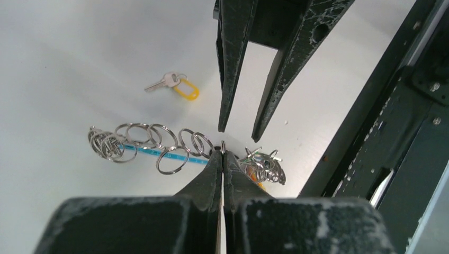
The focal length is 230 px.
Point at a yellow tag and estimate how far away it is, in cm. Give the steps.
Location: (186, 88)
Opposite edges: (179, 84), (196, 97)
Apparent span = √((196 − 179)² + (97 − 84)²) = 21 px
Physical span ≈ 3.3 cm
Depth = focal length × physical span / apparent span = 230 × 3.3 / 21 = 36.1 cm
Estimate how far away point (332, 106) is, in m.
0.349
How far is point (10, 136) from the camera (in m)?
0.314
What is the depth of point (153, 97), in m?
0.336
